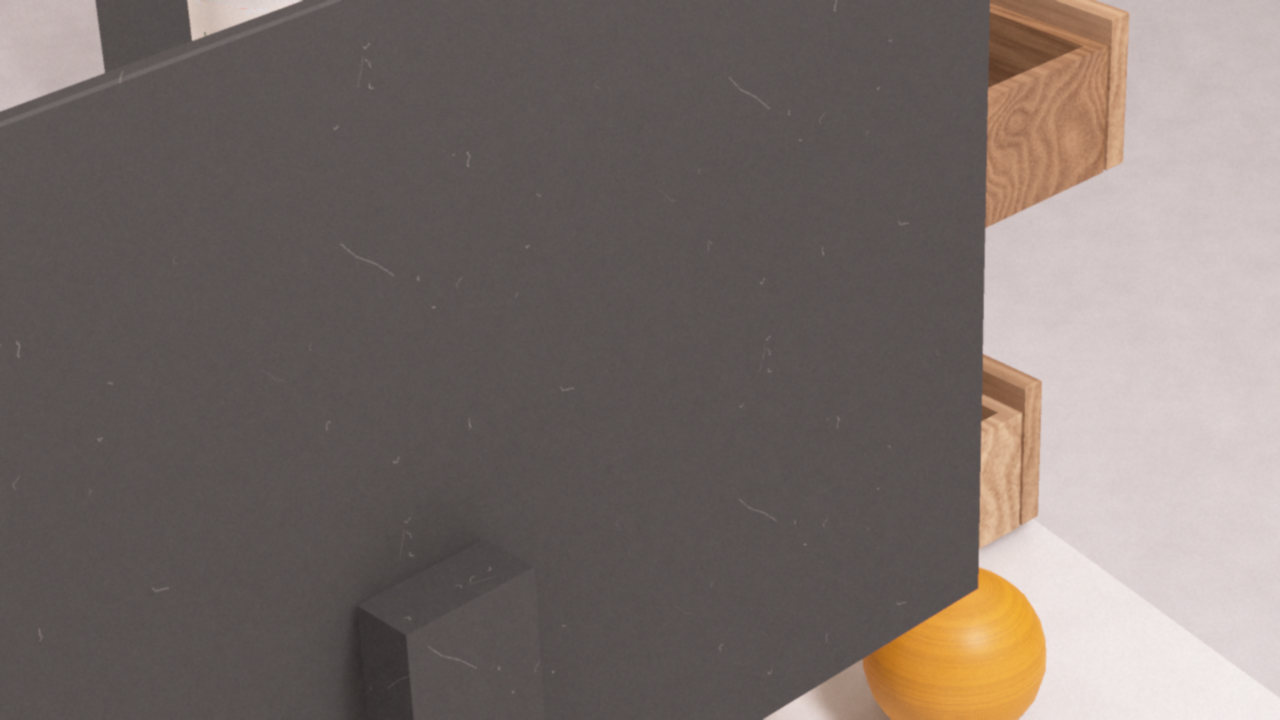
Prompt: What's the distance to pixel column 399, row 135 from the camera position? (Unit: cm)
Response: Approximately 94.6 centimetres.

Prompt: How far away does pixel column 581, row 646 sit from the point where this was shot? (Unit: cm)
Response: Looks like 108.9 centimetres.

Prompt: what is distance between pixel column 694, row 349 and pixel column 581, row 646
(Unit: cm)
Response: They're about 11.3 centimetres apart.

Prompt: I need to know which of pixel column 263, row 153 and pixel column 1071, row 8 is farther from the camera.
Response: Pixel column 1071, row 8, by depth.

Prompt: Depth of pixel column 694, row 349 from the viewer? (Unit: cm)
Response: It's 107.8 centimetres away.

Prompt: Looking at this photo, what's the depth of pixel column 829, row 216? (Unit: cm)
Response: That's 110.5 centimetres.

